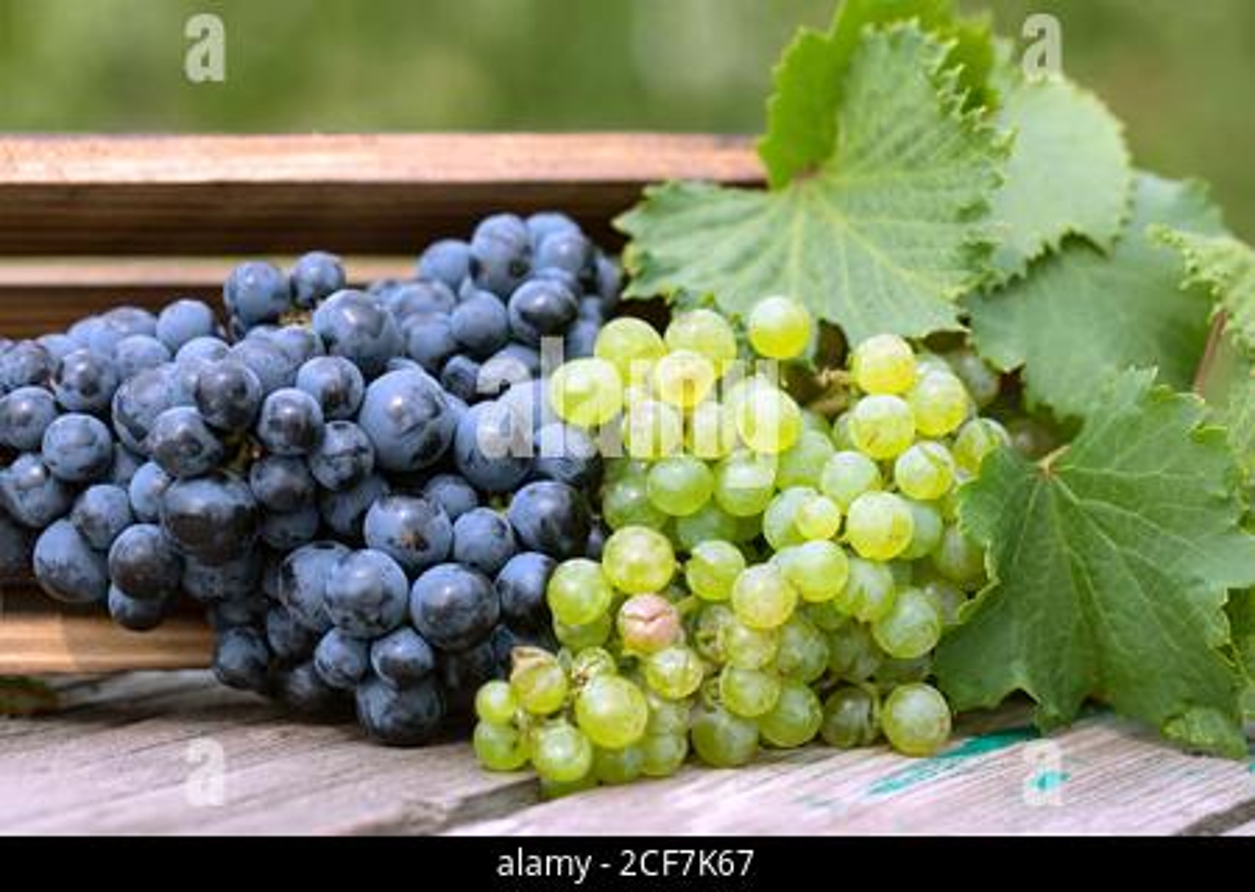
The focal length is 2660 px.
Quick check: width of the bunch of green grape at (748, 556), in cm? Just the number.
10.3
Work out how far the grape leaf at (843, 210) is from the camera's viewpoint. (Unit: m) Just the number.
0.602
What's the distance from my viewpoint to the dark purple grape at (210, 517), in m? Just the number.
0.500
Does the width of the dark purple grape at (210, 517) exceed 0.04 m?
no
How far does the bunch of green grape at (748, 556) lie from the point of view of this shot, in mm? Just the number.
532
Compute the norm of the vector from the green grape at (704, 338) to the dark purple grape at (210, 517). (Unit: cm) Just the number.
10.7
